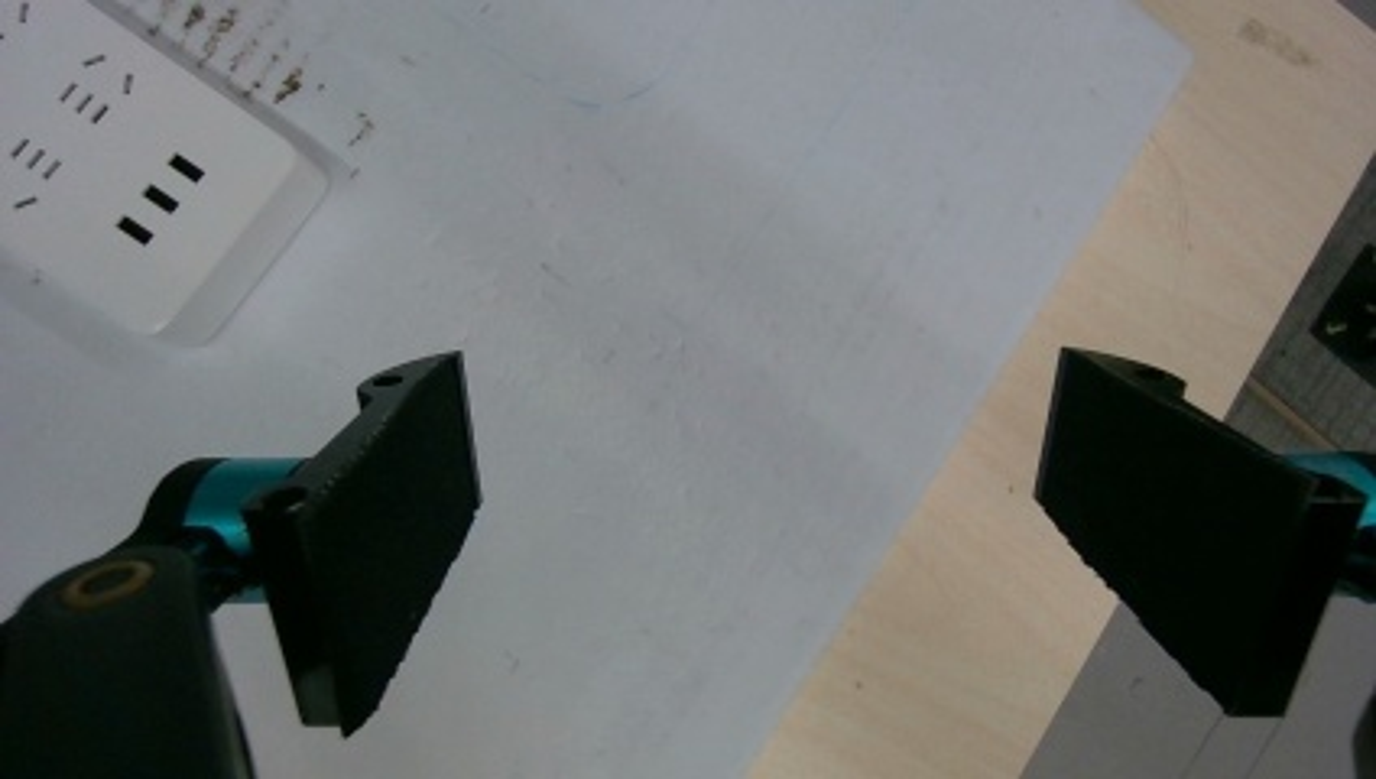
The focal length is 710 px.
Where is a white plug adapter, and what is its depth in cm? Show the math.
Position in the image: (160, 193)
Edge pixels: (41, 277), (183, 68)
Size in pixels = √((183 - 41)² + (277 - 68)²) = 253 px
Real size ≈ 8.9 cm
Depth = focal length · real size / size in pixels = 710 · 8.9 / 253 = 25.0 cm
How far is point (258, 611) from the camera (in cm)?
27.0
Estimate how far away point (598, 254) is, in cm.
29.3
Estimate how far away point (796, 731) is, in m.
0.306
